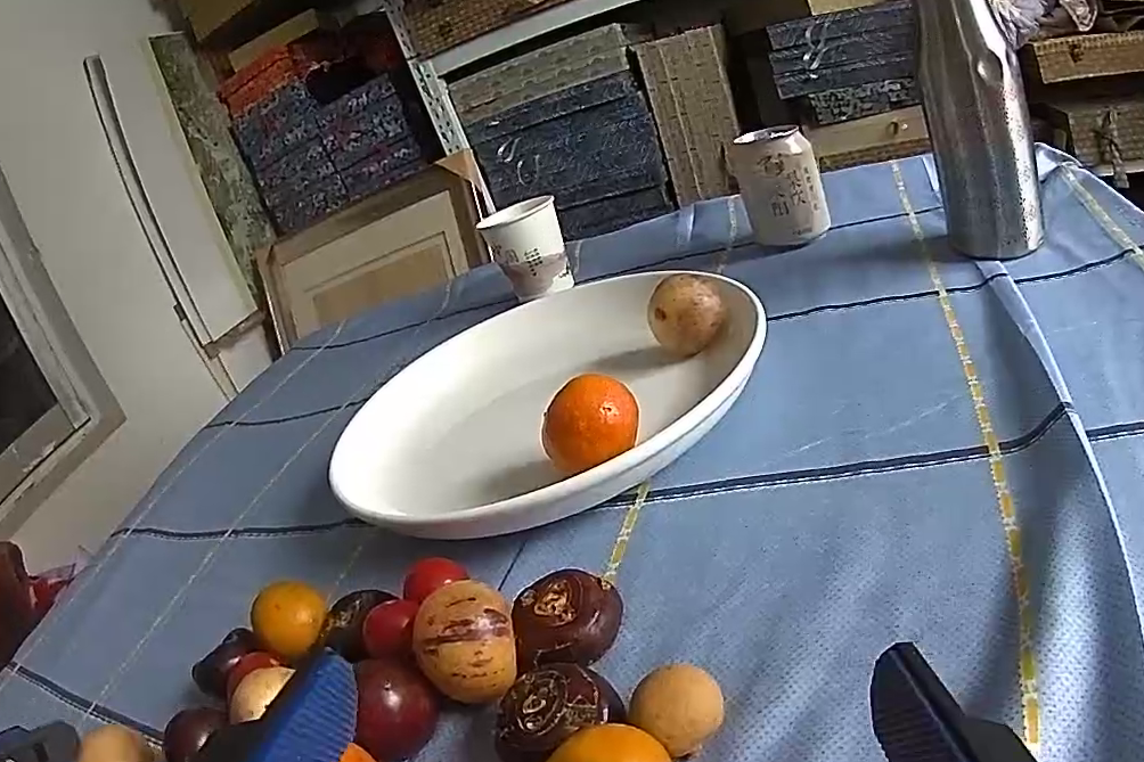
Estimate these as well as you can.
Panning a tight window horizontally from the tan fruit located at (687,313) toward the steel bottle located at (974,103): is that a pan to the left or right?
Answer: right
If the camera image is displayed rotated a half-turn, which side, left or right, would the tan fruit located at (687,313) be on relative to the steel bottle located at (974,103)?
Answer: right
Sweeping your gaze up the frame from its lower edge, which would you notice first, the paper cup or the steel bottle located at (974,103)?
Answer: the paper cup
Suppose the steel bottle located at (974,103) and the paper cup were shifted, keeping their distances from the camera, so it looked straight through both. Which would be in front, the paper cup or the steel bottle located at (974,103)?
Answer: the steel bottle
